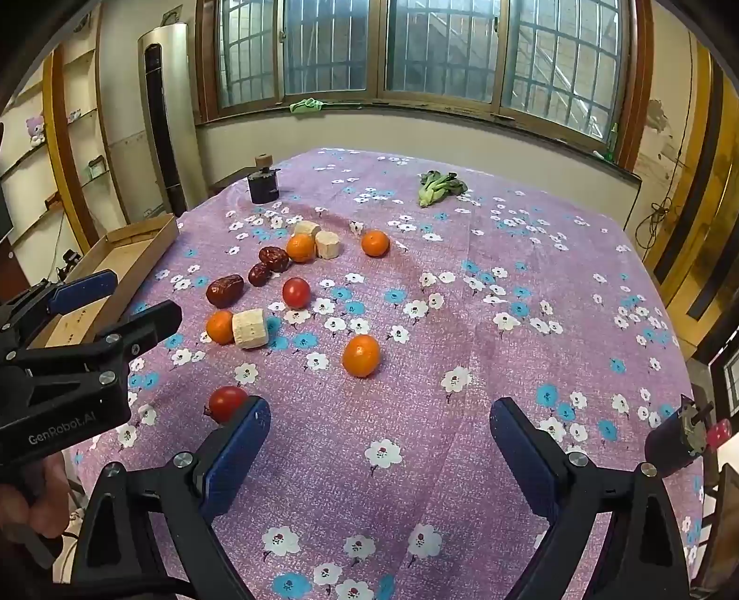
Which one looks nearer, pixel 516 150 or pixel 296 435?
pixel 296 435

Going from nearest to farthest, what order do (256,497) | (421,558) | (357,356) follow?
1. (421,558)
2. (256,497)
3. (357,356)

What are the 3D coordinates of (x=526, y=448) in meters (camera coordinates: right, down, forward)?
(0.051, 0.048, 0.075)

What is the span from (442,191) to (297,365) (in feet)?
1.381

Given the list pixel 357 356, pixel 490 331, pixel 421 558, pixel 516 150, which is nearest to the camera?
pixel 421 558

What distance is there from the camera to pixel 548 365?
23.0cm

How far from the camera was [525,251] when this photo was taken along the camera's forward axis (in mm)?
392

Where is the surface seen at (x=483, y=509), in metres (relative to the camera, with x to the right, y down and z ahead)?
(0.072, 0.132, 0.137)

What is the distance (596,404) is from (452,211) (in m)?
0.383

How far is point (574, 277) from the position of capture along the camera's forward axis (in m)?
0.348

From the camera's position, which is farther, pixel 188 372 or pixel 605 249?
pixel 605 249

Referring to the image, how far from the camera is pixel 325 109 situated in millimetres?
1308

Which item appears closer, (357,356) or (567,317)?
(357,356)

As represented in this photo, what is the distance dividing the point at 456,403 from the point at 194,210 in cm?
58.0

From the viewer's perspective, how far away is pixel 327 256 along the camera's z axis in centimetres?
36.0

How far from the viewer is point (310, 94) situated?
1.393 meters

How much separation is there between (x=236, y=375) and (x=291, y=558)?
0.160m

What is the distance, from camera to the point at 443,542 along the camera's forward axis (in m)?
0.123

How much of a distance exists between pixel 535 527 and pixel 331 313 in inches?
10.33

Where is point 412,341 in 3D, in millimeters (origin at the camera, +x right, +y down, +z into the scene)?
(40, 39, 265)

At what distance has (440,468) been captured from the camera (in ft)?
0.568

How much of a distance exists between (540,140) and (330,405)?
1.385 meters

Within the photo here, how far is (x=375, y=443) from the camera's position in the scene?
0.192 meters
